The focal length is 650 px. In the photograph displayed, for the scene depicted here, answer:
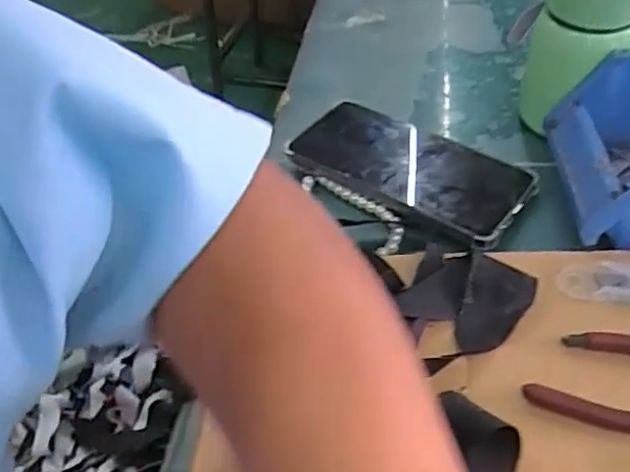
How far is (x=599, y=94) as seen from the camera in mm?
416

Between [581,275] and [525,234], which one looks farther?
[525,234]

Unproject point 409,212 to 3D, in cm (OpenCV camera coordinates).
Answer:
(6.2, -1.5, 40.7)

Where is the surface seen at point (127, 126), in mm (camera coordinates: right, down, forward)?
(-46, -27, 173)

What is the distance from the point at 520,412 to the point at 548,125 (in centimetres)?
21.6

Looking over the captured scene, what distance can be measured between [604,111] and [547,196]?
2.78 inches

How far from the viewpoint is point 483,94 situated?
53.0cm

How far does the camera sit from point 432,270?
36.3 centimetres

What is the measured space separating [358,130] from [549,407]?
249mm

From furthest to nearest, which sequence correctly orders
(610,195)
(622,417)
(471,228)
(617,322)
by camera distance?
(471,228) > (610,195) > (617,322) > (622,417)

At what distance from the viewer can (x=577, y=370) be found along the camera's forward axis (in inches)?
12.18

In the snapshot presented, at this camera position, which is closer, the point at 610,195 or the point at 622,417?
the point at 622,417

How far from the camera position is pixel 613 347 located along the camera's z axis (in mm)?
311

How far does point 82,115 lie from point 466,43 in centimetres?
48.3

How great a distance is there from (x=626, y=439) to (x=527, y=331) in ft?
0.235

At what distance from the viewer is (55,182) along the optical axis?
0.594ft

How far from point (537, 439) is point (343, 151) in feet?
0.793

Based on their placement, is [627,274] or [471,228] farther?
[471,228]

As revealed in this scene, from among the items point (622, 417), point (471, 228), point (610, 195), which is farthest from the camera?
point (471, 228)

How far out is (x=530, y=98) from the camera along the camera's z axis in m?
0.479

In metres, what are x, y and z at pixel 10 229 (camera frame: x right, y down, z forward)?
(-0.078, -0.001, 0.183)

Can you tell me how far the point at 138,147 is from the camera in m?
0.179

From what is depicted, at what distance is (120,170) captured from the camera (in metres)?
0.189
